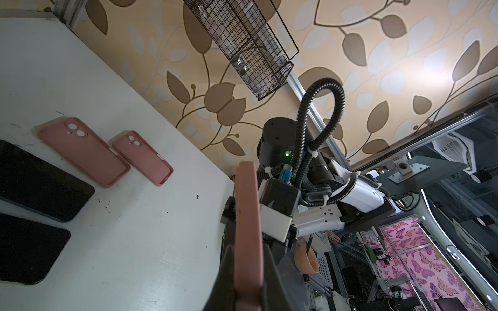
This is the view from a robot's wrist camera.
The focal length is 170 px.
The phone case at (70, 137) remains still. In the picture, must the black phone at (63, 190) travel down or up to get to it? up
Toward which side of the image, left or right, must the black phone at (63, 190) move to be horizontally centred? right
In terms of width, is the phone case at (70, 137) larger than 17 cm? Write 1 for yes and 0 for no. 0
